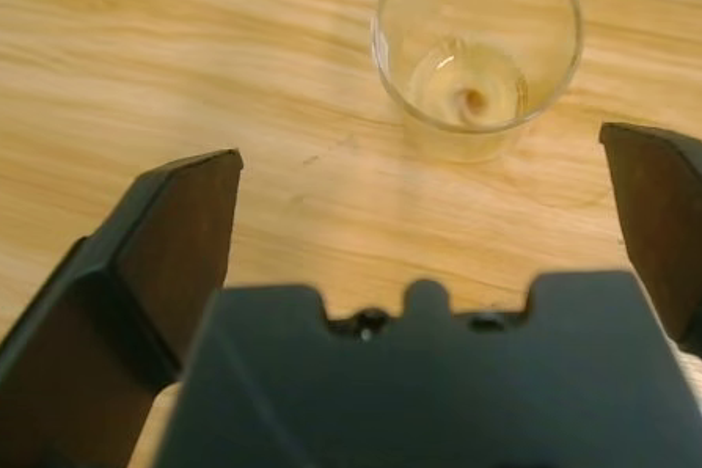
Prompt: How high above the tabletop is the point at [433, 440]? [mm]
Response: 190mm

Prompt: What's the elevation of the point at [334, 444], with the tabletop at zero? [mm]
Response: 191mm

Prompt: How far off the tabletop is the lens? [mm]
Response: 234mm

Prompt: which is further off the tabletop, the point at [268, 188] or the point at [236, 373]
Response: The point at [236, 373]

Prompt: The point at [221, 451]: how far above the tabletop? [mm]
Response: 191mm

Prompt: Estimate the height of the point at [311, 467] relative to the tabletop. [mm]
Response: 192mm

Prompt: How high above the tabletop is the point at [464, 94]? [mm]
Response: 0mm

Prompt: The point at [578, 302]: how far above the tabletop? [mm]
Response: 177mm

